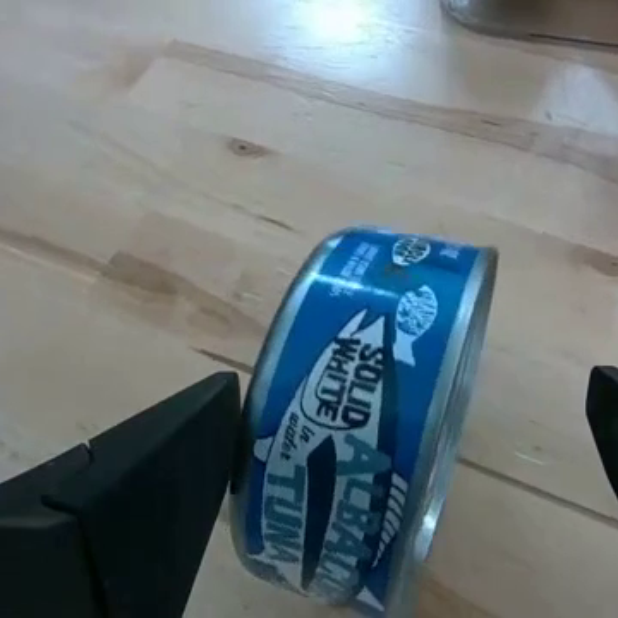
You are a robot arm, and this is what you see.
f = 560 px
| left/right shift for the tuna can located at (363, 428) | 1.2 cm left |
